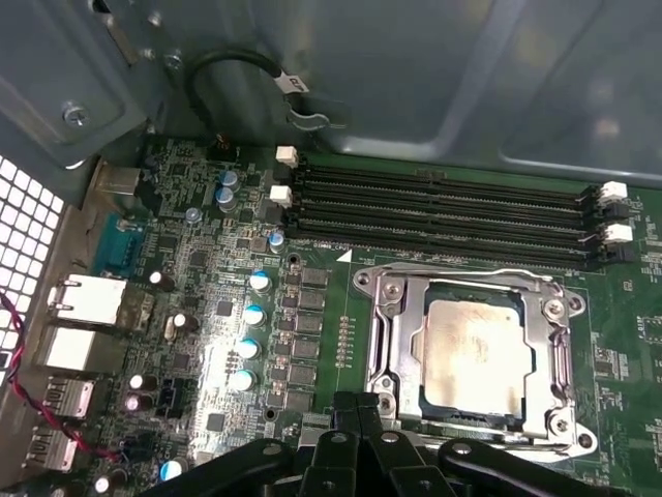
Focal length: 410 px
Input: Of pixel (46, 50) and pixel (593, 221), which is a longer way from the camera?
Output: pixel (593, 221)
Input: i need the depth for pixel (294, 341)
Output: approx. 0.170 meters
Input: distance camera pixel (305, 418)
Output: approx. 0.164 meters
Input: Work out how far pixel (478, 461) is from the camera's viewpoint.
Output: approx. 0.102 meters
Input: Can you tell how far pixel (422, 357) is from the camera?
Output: approx. 0.166 meters
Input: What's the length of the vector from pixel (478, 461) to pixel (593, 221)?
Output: approx. 0.132 meters
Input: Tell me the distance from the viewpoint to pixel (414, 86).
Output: approx. 0.161 meters
